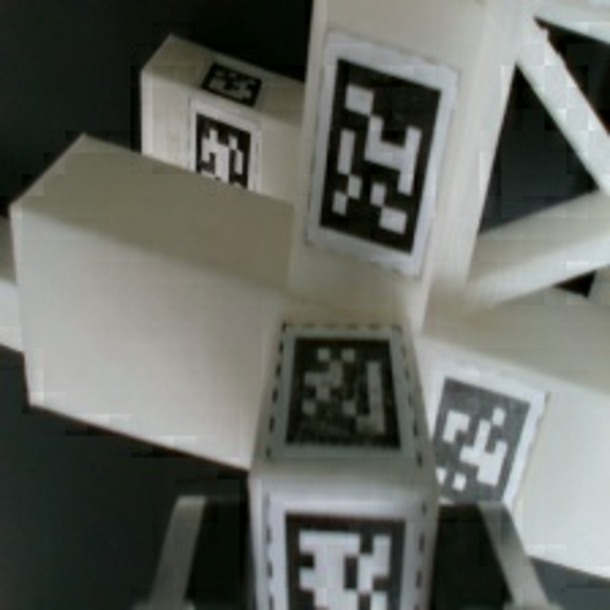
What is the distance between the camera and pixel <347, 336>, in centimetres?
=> 8.2cm
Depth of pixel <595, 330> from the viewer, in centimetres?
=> 10.1cm
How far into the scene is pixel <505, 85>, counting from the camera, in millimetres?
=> 81mm
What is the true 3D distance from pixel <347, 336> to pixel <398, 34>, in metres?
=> 0.031m
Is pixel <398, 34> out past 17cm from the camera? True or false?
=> false
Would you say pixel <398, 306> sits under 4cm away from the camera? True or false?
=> false
